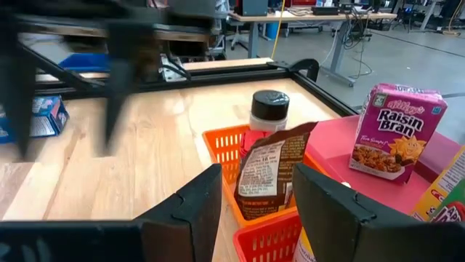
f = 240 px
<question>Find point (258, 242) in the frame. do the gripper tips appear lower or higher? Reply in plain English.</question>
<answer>In the frame, the gripper tips appear higher than point (258, 242).</answer>
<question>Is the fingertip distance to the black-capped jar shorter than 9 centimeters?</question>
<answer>no</answer>
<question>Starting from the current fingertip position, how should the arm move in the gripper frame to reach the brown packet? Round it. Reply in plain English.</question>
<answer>It needs 3 centimeters right, 6 centimeters down and 10 centimeters forward.</answer>
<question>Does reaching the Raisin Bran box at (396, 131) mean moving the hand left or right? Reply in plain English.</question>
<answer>Right for the Raisin Bran box.</answer>
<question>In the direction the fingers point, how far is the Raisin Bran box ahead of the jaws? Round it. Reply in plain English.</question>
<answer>It's 17 centimeters.</answer>
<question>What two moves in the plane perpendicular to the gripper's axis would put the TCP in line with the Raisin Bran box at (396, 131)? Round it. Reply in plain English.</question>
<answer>The alignment correction needed for the Raisin Bran box at (396, 131) in the gripper frame is 19 centimeters right and 4 centimeters down.</answer>
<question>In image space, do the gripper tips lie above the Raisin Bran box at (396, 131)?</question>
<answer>No.</answer>
